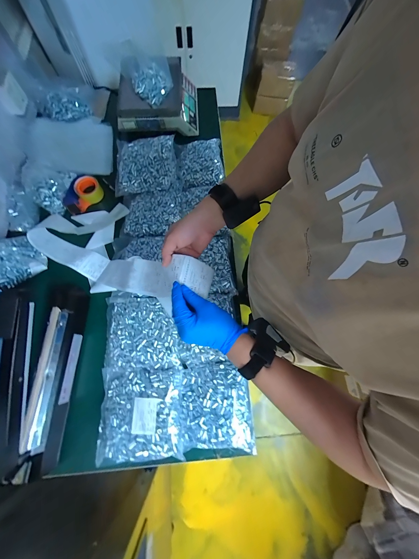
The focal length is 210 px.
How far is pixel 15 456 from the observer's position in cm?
52.9

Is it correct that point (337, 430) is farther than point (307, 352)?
No

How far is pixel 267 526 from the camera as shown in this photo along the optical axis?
1066 mm

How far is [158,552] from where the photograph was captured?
3.128 feet

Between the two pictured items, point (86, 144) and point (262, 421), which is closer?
point (86, 144)

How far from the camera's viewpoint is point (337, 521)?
1.06m

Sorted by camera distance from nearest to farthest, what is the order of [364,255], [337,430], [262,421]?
[364,255]
[337,430]
[262,421]

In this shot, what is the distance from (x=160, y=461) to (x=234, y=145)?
2.07 meters

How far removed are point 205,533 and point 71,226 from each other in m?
1.50

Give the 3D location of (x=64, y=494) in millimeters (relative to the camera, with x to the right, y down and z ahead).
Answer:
(-448, 664, 652)

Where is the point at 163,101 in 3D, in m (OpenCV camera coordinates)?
(-0.165, -0.634, 0.753)

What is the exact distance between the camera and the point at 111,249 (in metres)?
0.73

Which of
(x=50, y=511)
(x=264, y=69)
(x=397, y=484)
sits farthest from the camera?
(x=264, y=69)

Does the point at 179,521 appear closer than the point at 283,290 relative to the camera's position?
No

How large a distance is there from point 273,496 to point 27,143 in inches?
75.65

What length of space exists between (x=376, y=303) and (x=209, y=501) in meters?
1.41

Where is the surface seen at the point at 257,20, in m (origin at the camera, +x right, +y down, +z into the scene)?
(0.358, -1.909, 1.560)

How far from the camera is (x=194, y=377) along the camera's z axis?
1.893 feet

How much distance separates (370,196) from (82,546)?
0.90 m

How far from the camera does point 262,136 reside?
387 mm

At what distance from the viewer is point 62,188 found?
71.7cm

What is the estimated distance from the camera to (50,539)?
53.6cm

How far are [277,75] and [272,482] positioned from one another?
2620 millimetres
